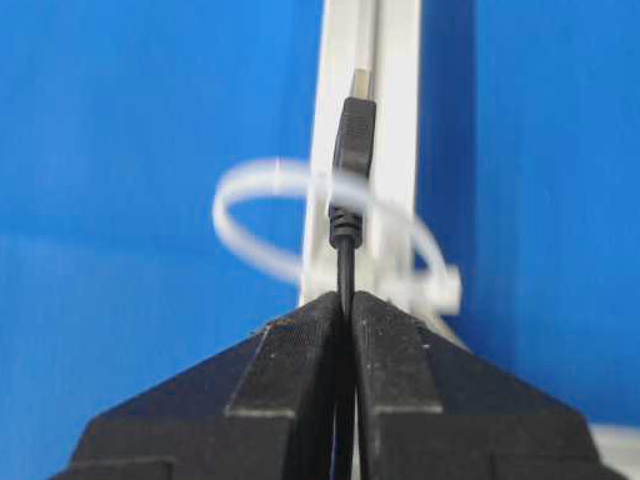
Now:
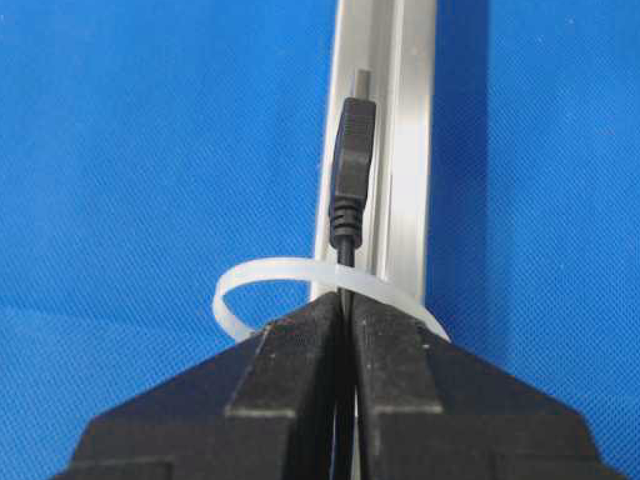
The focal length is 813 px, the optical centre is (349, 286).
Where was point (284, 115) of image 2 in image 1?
[278, 55]
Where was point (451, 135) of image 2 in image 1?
[439, 79]
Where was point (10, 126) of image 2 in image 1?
[13, 58]
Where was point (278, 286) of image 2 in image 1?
[268, 213]
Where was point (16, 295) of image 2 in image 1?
[16, 214]
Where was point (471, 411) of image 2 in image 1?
on the gripper
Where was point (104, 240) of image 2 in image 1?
[102, 166]
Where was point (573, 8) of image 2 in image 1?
out of view
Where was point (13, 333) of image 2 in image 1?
[12, 248]
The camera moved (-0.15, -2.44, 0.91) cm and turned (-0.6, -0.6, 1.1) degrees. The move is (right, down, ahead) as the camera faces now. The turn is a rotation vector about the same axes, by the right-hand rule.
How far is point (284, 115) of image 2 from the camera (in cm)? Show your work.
Match in image 1: (278, 55)
Lens distortion: small
Without the rotation = (278, 55) rotated by (0.6, 0.6, -1.1) degrees = (282, 47)
Parallax in y = 47 − 115 = -68 px
Pixels from centre = 47 − 286 = -239 px
Depth = (focal length × move down − pixels from centre × move ahead) / parallax = (813 × (-2.44) − (-239) × 0.91) / (-68) = (-1983.72 − (-217.49)) / (-68) = -1766.23 / (-68) = 26.0 cm
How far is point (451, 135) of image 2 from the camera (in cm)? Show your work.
Match in image 1: (439, 79)
Lens distortion: small
Without the rotation = (439, 79) rotated by (0.6, 0.6, -1.1) degrees = (444, 68)
Parallax in y = 68 − 135 = -67 px
Pixels from centre = 68 − 286 = -218 px
Depth = (focal length × move down − pixels from centre × move ahead) / parallax = (813 × (-2.44) − (-218) × 0.91) / (-67) = (-1983.72 − (-198.38)) / (-67) = -1785.34 / (-67) = 26.6 cm
